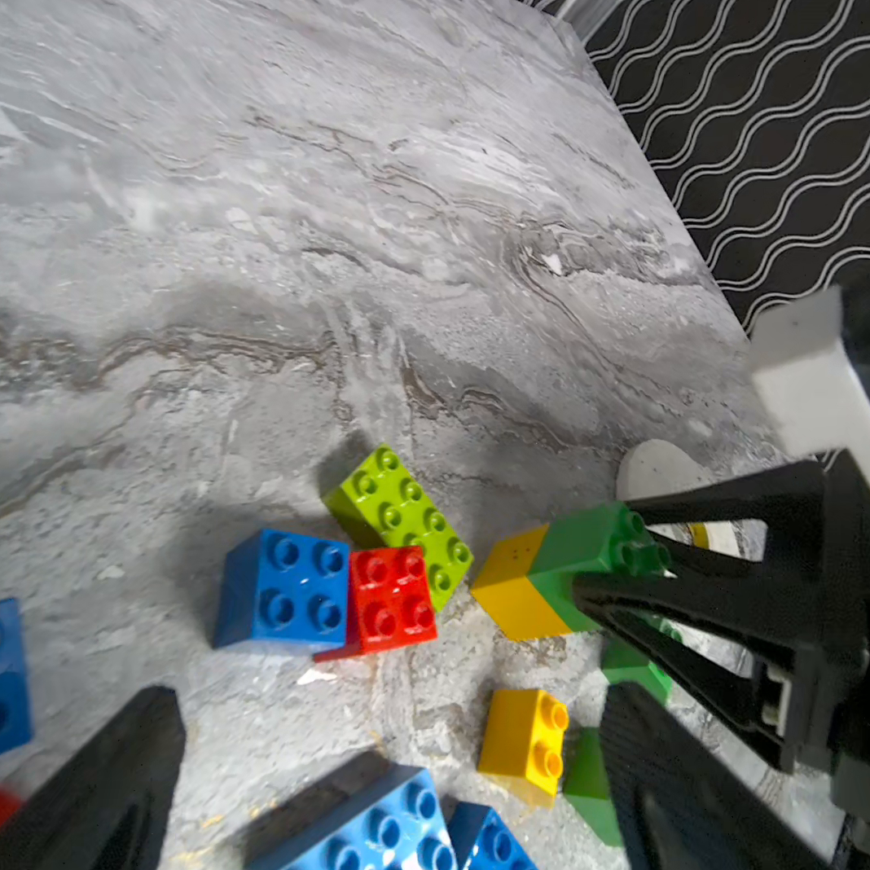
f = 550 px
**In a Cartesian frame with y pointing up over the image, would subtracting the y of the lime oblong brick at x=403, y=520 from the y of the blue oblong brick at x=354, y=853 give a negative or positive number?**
negative

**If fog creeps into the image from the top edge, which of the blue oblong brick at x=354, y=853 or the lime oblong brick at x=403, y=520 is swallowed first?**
the lime oblong brick

